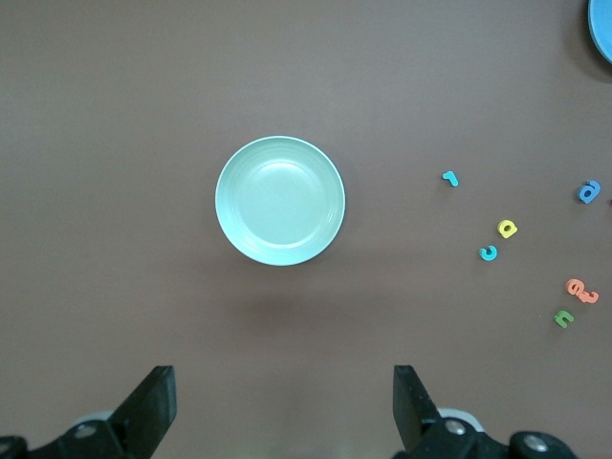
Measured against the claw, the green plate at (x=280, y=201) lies left.
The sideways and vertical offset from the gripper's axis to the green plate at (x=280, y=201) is 1 in left and 3 in up.
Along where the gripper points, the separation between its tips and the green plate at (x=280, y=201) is 17 in.
